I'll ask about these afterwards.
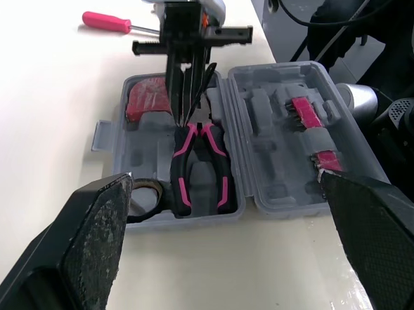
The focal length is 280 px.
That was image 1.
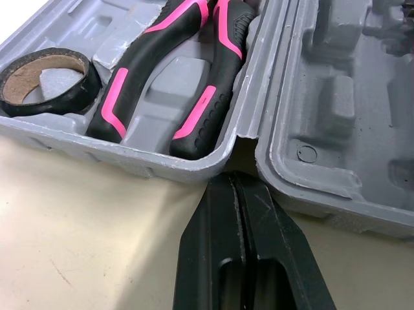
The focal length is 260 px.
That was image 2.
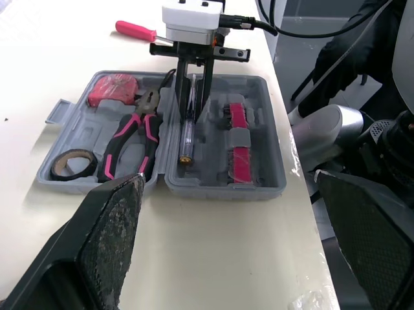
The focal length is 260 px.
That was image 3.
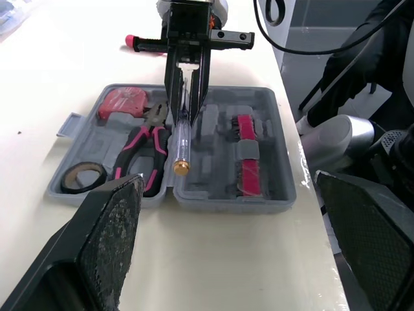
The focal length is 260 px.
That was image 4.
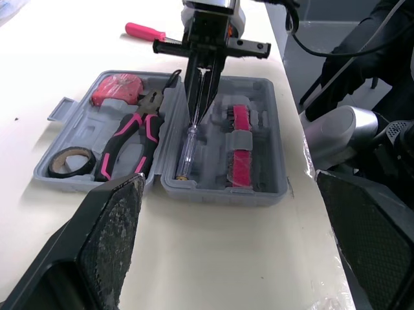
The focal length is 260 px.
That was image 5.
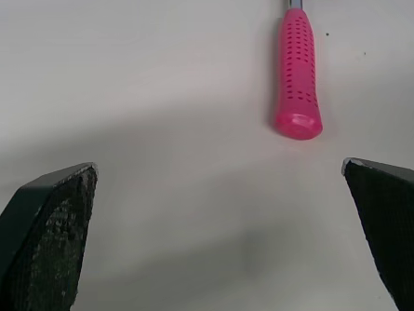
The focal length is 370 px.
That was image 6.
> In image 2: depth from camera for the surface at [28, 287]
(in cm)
About 9.3 cm.
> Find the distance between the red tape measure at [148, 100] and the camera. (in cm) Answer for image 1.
Somewhere near 30.2 cm.
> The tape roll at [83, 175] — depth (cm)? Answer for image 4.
I'd estimate 26.6 cm.
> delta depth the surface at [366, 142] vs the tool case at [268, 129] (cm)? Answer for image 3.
Roughly 7.9 cm farther from the camera.
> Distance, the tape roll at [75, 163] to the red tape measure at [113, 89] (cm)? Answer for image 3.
Estimated: 11.3 cm.
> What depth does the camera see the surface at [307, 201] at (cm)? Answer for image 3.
Around 25.8 cm.
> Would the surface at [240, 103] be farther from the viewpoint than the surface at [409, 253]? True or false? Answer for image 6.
true
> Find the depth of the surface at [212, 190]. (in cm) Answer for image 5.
It's roughly 22.8 cm from the lens.
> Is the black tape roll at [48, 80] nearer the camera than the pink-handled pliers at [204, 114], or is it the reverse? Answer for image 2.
The pink-handled pliers is nearer the lens.
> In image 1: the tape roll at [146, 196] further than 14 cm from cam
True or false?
true
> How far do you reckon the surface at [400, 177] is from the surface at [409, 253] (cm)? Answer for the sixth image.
My estimate is 1.6 cm.
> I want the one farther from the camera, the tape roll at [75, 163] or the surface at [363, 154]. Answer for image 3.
I think the surface at [363, 154].
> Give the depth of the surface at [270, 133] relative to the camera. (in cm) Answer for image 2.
Somewhere near 8.1 cm.
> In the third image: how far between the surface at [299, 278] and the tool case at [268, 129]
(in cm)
Just about 15.5 cm.
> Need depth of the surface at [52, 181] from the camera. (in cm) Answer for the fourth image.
It's roughly 26.0 cm from the lens.
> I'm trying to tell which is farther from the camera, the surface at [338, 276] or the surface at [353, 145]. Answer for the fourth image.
My answer is the surface at [353, 145].
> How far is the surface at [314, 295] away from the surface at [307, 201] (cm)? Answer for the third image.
I'd say 8.7 cm.
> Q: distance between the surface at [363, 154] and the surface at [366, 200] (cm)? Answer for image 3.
Looks like 34.9 cm.
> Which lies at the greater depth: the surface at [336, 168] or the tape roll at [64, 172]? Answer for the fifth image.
That would be the surface at [336, 168].
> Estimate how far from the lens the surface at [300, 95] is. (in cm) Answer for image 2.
Close to 11.3 cm.
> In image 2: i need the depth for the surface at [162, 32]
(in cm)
The depth is 11.7 cm.
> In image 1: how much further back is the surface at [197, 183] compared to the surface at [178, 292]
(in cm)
I'd say 4.2 cm.
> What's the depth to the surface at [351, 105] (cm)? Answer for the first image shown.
Approximately 40.3 cm.
